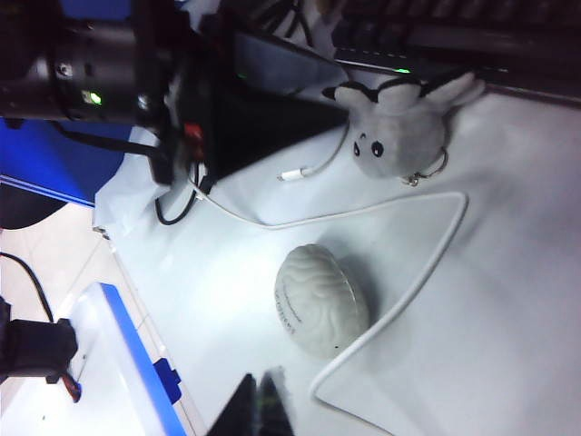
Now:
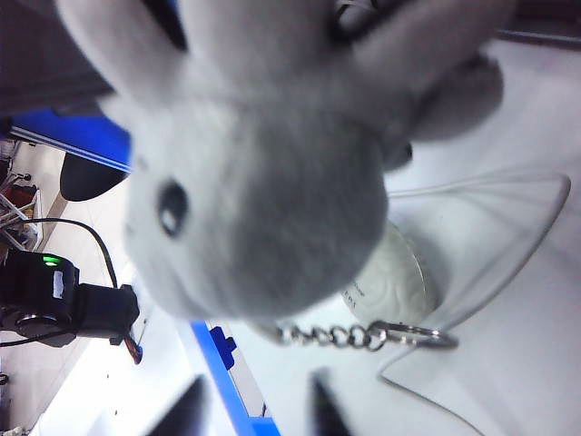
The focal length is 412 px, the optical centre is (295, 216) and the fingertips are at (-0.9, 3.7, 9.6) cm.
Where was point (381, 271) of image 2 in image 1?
[315, 297]
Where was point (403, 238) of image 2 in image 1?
[337, 265]
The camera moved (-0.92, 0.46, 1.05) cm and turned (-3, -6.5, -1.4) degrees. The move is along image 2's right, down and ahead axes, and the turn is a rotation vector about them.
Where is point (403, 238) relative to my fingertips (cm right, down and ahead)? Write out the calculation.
In image 1: (337, 265)
Lens distortion: small
Corrected for the turn = (337, 265) rotated by (3, 6.5, 1.4) degrees = (384, 246)
Disparity in x = 384 - 403 = -19 px
Pixels from centre = 384 - 295 = 89 px
Depth = (focal length * move right - pixels from centre * move ahead) / disparity = (412 * (-0.92) - 89 * 1.05) / (-19) = (-379.04 - 93.45) / (-19) = -472.49 / (-19) = 24.9 cm
Right of the camera = (x - centre x) * depth / focal length = (403 - 295) * 24.9 / 412 = 6.5 cm
Down from the camera = (y - centre y) * depth / focal length = (238 - 216) * 24.9 / 412 = 1.3 cm
Offset = (right, down, depth) - fingertips = (6.5, 1.3, 24.9) - (-0.9, 3.7, 9.6) = (7.4, -2.4, 15.3) cm
Between the fingers? no
